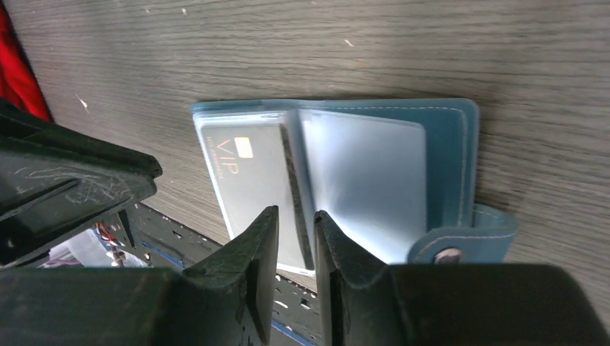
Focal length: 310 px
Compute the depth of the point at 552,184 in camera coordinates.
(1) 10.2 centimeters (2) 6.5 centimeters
(1)
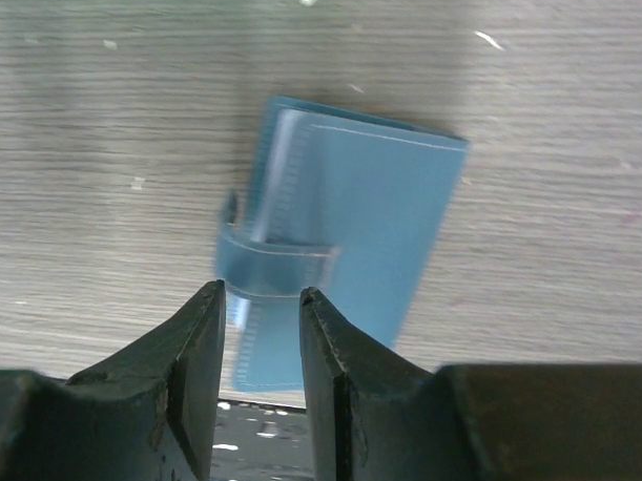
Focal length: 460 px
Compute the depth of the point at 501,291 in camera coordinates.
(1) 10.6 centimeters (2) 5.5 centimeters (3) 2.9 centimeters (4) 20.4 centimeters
(4)
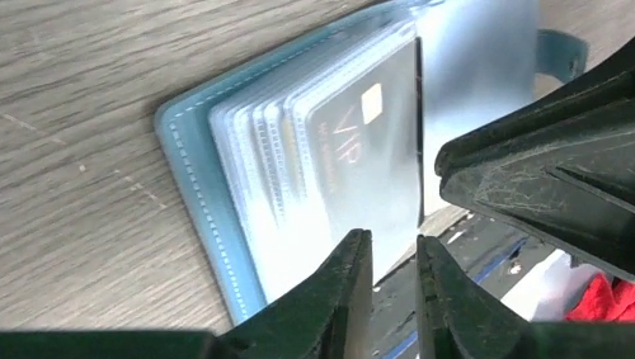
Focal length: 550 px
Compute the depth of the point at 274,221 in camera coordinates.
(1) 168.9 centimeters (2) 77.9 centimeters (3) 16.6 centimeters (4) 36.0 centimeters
(3)
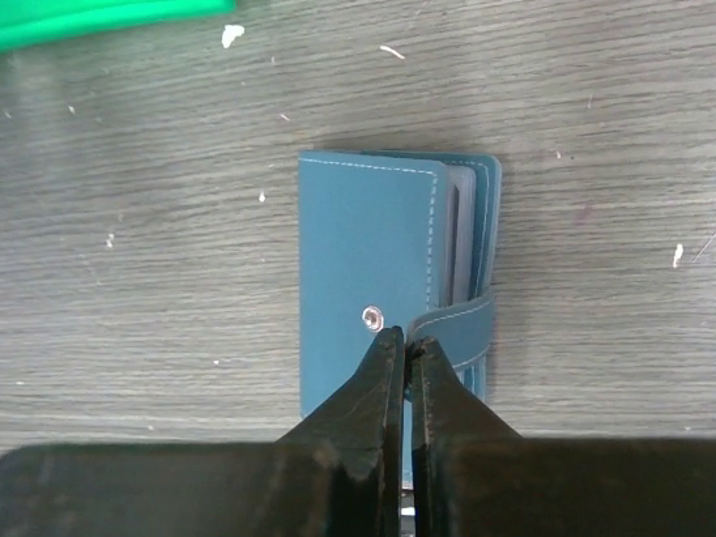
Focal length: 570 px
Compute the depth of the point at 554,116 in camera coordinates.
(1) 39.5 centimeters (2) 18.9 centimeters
(2)
